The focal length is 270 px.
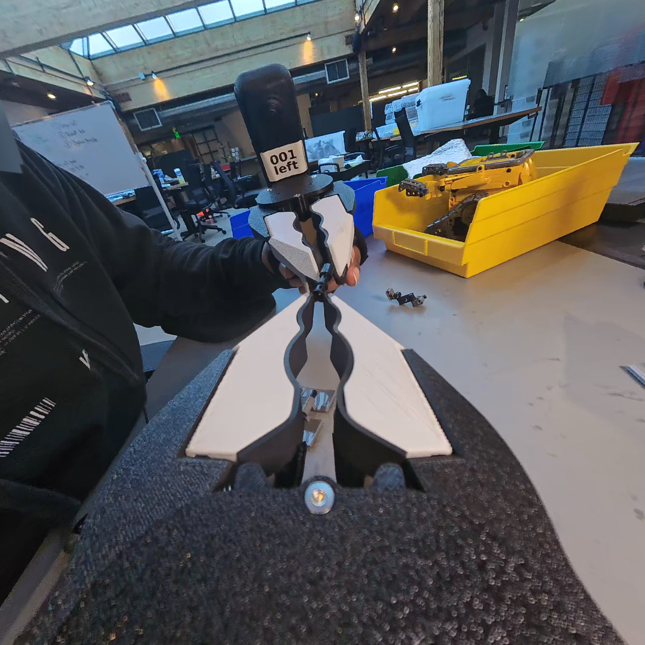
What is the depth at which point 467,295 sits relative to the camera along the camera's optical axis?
33.2 centimetres

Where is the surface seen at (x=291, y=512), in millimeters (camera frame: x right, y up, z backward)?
(-6, -35, -49)

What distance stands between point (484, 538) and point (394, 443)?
23 mm

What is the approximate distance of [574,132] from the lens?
12.623ft

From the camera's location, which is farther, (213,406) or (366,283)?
(366,283)

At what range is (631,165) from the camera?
304.9 cm

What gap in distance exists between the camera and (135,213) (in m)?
3.020

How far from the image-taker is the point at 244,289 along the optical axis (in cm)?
37.4

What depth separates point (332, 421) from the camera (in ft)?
0.727

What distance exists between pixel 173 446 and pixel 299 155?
26.2 cm

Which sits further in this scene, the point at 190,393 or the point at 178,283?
the point at 178,283

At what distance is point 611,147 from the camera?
385 millimetres

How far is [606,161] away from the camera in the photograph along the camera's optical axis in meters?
0.359

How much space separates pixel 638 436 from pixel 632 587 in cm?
8.8

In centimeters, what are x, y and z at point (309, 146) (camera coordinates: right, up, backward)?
(-11.8, 156.3, -240.1)

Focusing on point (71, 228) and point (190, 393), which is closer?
point (190, 393)

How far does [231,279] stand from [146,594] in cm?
35.7

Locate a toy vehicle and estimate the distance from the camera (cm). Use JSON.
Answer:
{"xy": [471, 185], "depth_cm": 37.8}
